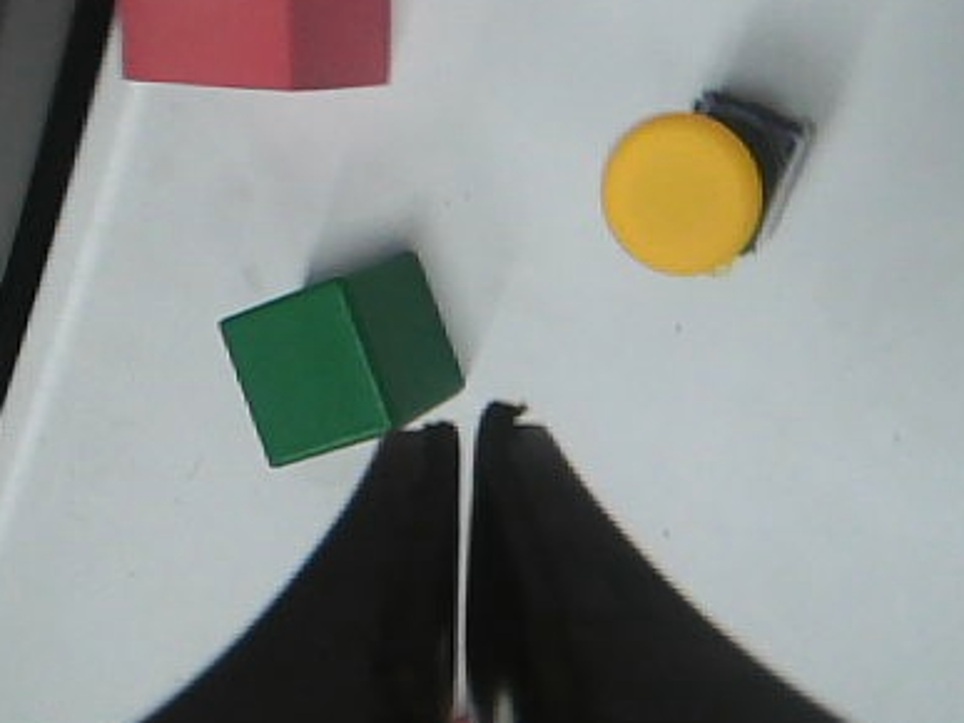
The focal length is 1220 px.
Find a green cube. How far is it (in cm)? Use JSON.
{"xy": [340, 357], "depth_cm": 35.9}
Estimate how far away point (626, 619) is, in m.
0.08
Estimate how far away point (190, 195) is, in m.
0.44
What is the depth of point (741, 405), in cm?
36.1
